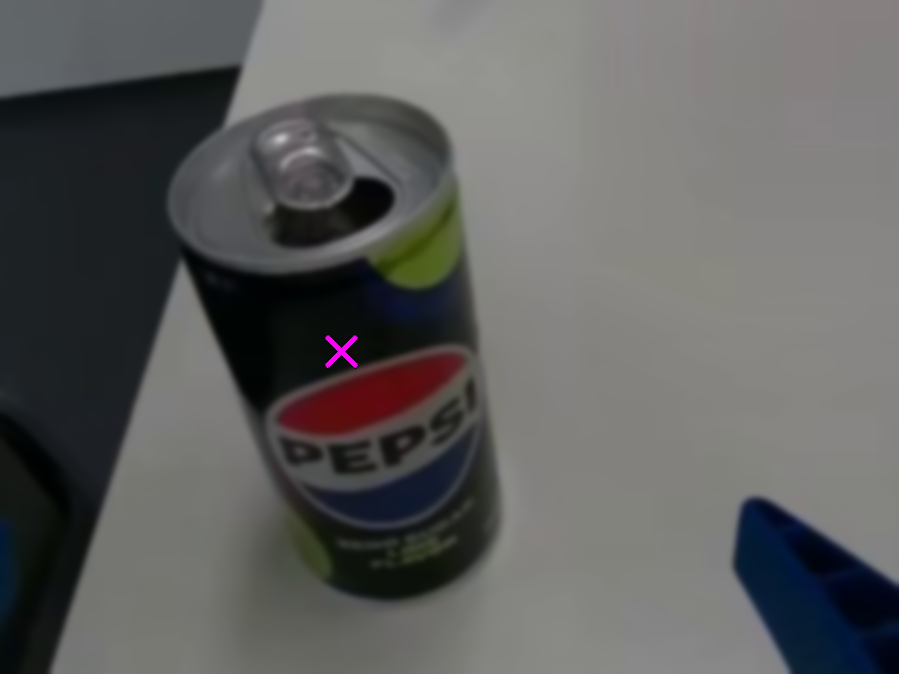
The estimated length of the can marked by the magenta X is 110 millimetres.
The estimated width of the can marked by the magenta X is 46 millimetres.
